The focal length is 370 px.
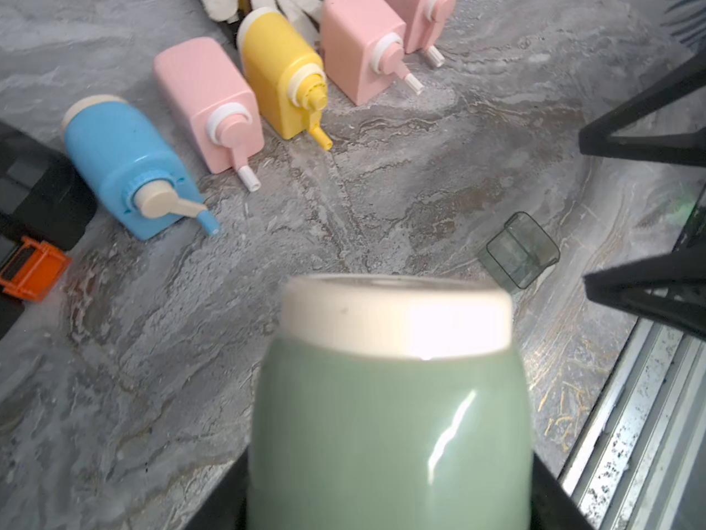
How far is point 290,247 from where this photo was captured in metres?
0.331

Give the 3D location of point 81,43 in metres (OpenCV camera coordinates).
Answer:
(-0.256, -0.198, 0.375)

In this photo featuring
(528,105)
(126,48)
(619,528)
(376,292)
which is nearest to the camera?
(376,292)

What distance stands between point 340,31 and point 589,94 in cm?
31.5

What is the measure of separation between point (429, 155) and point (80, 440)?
35.4 cm

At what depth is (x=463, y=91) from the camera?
1.323 ft

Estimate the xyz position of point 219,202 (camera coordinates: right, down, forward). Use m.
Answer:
(-0.115, -0.052, 0.338)

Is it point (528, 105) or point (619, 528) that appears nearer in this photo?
point (619, 528)

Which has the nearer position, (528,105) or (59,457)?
(59,457)

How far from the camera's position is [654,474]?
0.971ft

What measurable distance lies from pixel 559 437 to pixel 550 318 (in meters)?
0.094

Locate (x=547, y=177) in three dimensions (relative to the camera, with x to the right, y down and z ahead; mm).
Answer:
(209, -89, 378)

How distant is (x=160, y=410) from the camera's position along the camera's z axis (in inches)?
11.23

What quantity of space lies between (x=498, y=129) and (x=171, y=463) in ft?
1.335

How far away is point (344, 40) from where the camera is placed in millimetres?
328

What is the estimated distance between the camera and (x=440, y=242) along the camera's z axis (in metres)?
0.344

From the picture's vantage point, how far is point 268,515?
0.067 meters

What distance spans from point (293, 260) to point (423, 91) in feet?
0.744

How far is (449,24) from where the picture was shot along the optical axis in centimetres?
43.3

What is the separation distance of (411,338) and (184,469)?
0.905ft

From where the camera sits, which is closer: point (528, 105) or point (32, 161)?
point (32, 161)

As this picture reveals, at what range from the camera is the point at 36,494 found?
266 mm

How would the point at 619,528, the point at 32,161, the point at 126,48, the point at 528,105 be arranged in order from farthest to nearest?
the point at 528,105
the point at 126,48
the point at 619,528
the point at 32,161
